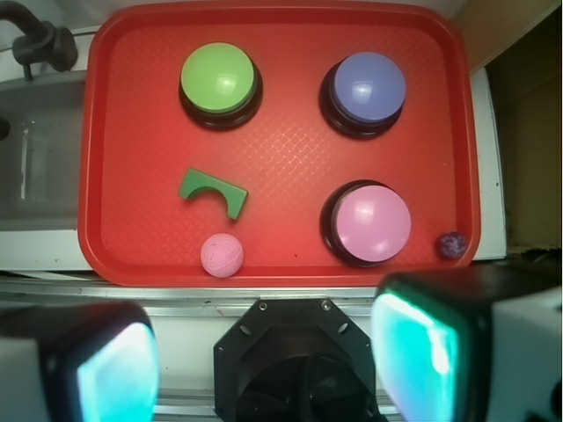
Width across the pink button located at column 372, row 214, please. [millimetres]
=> roughly 68mm
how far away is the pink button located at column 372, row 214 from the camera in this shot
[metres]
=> It's about 0.260m away.
